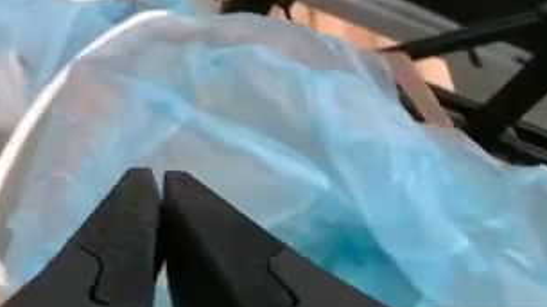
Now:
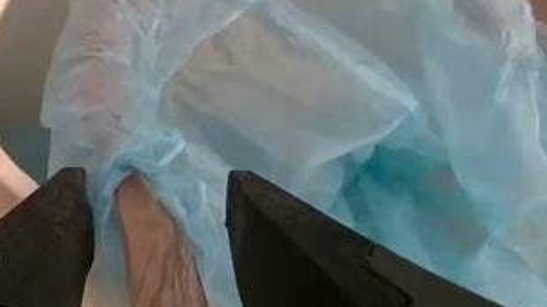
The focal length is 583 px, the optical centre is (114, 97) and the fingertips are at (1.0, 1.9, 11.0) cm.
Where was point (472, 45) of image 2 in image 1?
[363, 140]
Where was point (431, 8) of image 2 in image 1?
[325, 115]
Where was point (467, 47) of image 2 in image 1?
[359, 141]
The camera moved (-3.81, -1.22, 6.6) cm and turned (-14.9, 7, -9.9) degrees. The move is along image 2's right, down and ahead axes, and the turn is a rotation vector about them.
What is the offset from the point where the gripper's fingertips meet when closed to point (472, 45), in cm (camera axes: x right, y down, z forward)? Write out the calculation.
Same point in image 1: (363, 140)
Lens distortion: small
Without the rotation = (363, 140) rotated by (14.9, -7, 9.9) degrees = (286, 24)
Parallax in x = 286 - 472 = -186 px
Pixels from centre = 286 - 114 = 172 px
Depth = (focal length * move right - pixels from centre * move ahead) / parallax = (583 * (-3.81) - 172 * 6.6) / (-186) = (-2221.23 - 1135.2) / (-186) = -3356.43 / (-186) = 18.0 cm
Right of the camera: about 11.2 cm
Down from the camera: about -1.6 cm
Offset = (right, down, depth) - fingertips = (11.2, -1.6, 18.0) - (1.0, 1.9, 11.0) = (10.2, -3.5, 7.0) cm
Between the fingers? no
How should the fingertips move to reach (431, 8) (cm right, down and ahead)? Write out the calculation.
Same point in image 1: (325, 115)
Lens distortion: small
Without the rotation = (325, 115) rotated by (14.9, -7, 9.9) degrees = (257, -6)
Parallax in x = 257 - 431 = -174 px
Pixels from centre = 257 - 114 = 143 px
Depth = (focal length * move right - pixels from centre * move ahead) / parallax = (583 * (-3.81) - 143 * 6.6) / (-174) = (-2221.23 - 943.8) / (-174) = -3165.03 / (-174) = 18.2 cm
Right of the camera = (x - centre x) * depth / focal length = (431 - 114) * 18.2 / 583 = 9.9 cm
Down from the camera = (y - centre y) * depth / focal length = (8 - 97) * 18.2 / 583 = -2.8 cm
Offset = (right, down, depth) - fingertips = (9.9, -2.8, 18.2) - (1.0, 1.9, 11.0) = (8.9, -4.7, 7.2) cm
Between the fingers? no
